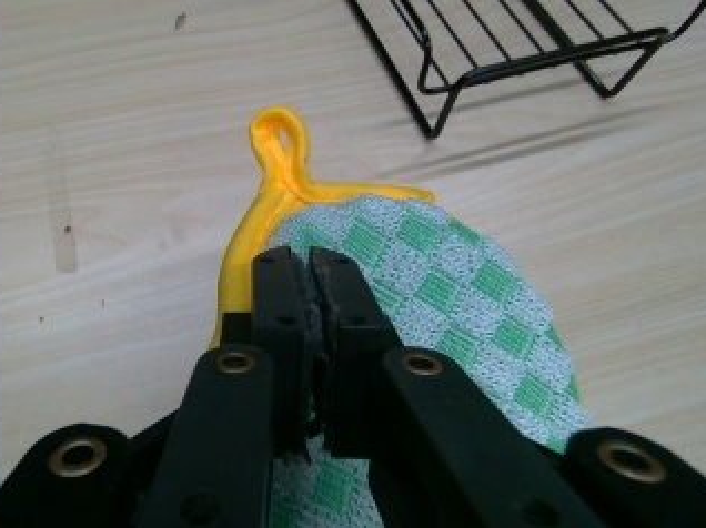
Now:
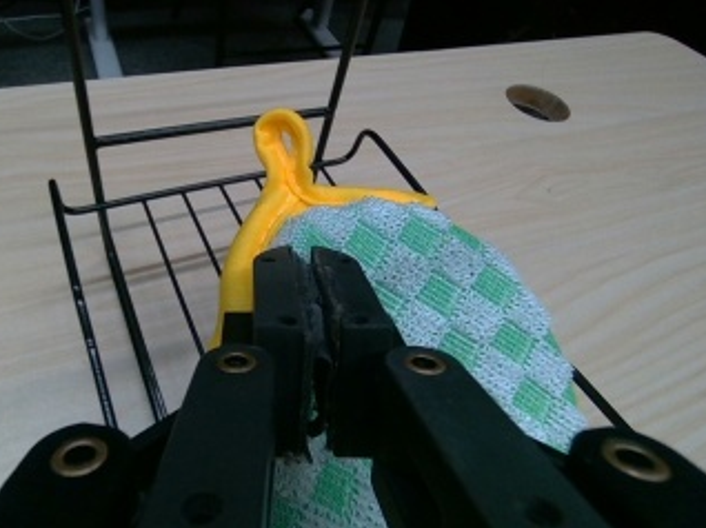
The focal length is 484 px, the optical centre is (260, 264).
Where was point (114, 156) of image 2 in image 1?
out of view
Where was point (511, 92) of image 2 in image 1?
out of view
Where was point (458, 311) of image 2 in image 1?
moved
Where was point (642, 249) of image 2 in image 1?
out of view
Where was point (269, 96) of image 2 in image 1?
out of view
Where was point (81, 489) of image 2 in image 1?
on the gripper
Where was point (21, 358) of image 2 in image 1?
out of view
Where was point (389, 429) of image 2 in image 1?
on the gripper
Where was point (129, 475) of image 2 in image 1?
on the gripper
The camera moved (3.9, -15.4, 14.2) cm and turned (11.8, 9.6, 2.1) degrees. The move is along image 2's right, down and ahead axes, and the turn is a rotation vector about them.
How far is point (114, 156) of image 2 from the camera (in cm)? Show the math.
Same point in image 1: out of view, so can't triangulate
Depth ≈ 27.3 cm
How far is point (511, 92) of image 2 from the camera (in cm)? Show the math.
Same point in image 1: out of view, so can't triangulate
Depth ≈ 38.1 cm
